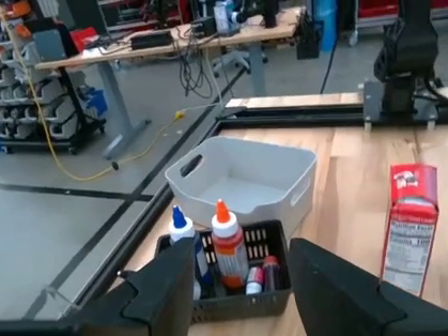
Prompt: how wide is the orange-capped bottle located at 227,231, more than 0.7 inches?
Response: Yep.

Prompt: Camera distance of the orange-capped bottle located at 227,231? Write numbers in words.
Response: Fifteen inches.

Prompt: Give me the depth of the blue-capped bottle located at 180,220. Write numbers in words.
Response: Fifteen inches.

